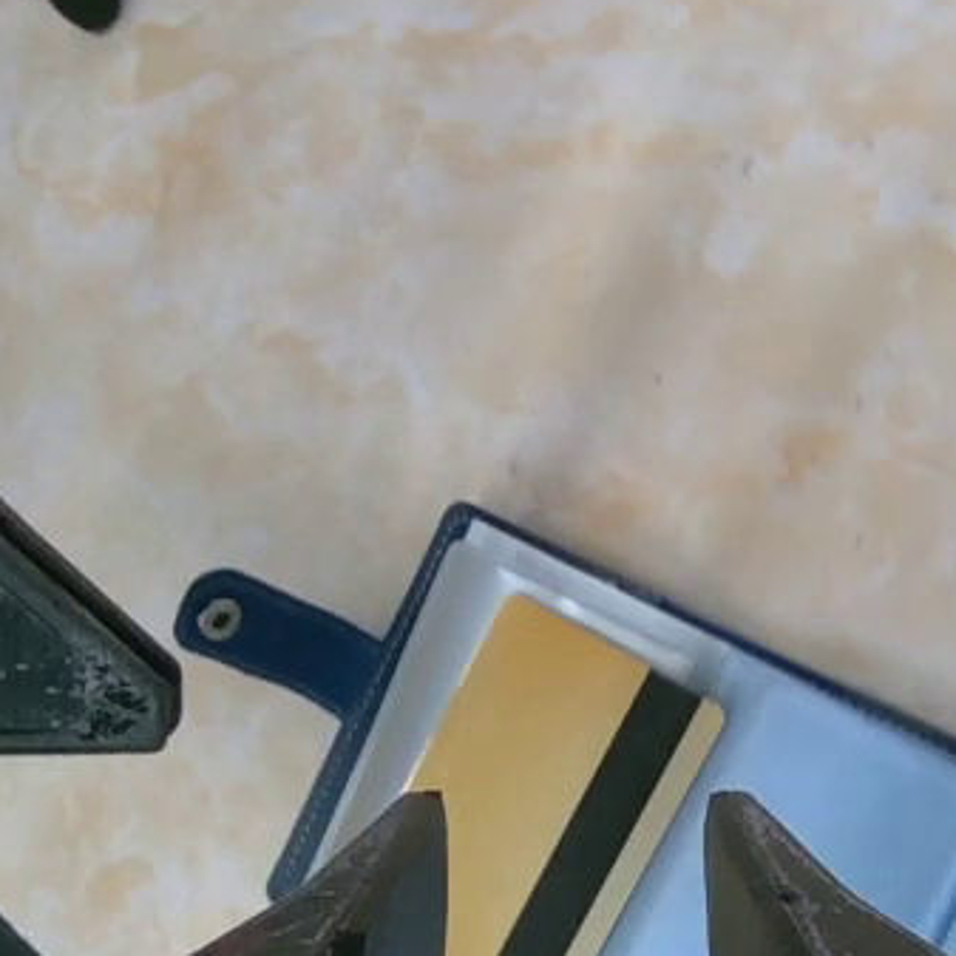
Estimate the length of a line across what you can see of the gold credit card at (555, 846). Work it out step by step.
Real size ≈ 5.2 cm
Opposite edges: (417, 770), (631, 888)
Size in the image = sqrt((631 - 417)^2 + (888 - 770)^2) = 244 px
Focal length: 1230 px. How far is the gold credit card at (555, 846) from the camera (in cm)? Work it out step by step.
Distance = focal length * real size / size in the image = 1230 * 5.2 / 244 = 26.2 cm
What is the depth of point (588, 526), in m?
0.28
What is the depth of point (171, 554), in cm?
34.0
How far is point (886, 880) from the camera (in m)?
0.23
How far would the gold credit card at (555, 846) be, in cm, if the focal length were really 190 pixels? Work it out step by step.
Distance = focal length * real size / size in the image = 190 * 5.2 / 244 = 4.0 cm
